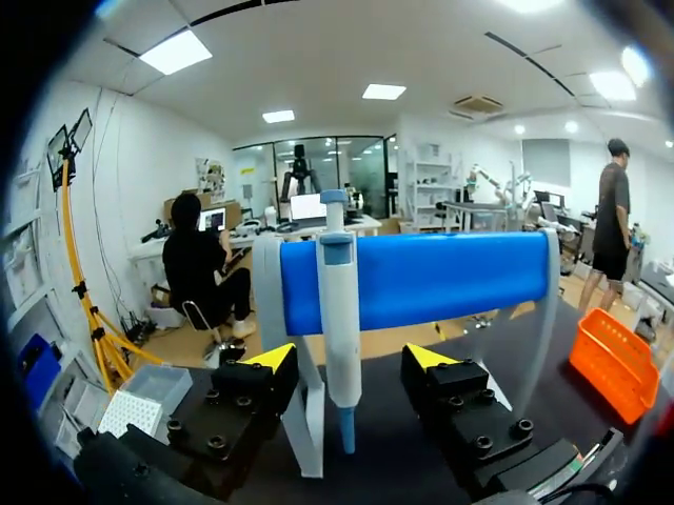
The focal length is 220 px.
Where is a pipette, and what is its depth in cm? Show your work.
Location: (339, 305)
Endpoints: (321, 322), (359, 320)
Size in pixels = sqrt((359 - 321)^2 + (322 - 320)^2) = 38 px
Actual size: about 2.3 cm
Depth = focal length * actual size / size in pixels = 220 * 2.3 / 38 = 13.3 cm
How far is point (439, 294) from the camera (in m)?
0.16
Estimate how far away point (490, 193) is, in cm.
433.0
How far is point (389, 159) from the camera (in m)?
5.38
